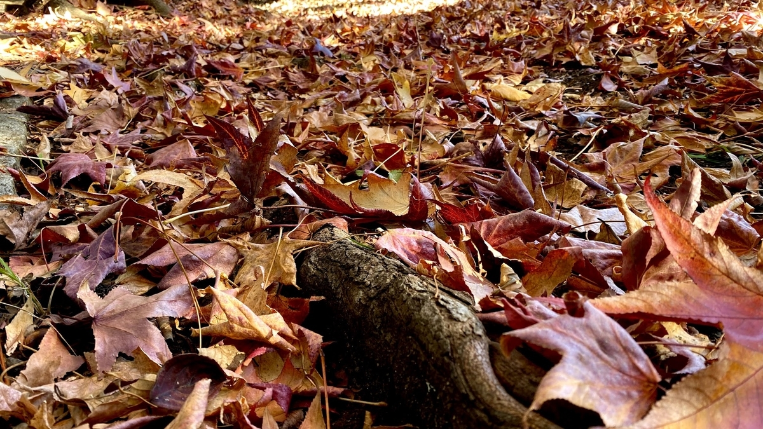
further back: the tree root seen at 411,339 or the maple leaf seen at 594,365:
tree root
